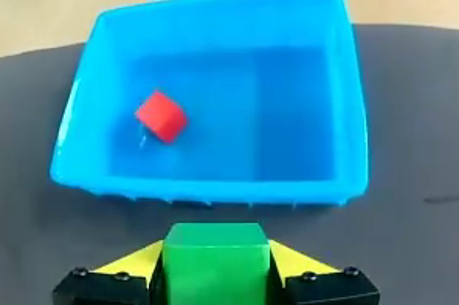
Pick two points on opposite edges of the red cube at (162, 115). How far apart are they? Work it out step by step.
Real span ≈ 4.1 cm
Opposite edges: (146, 99), (179, 132)
Apparent span = √((179 − 146)² + (132 − 99)²) = 47 px
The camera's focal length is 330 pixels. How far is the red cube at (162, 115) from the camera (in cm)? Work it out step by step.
Depth = focal length × real span ÷ apparent span = 330 × 4.1 ÷ 47 = 28.8 cm
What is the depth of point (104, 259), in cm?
26.6
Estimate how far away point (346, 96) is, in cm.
21.5
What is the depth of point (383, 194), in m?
0.241
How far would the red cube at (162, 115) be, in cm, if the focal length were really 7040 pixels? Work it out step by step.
Depth = focal length × real span ÷ apparent span = 7040 × 4.1 ÷ 47 = 614.1 cm
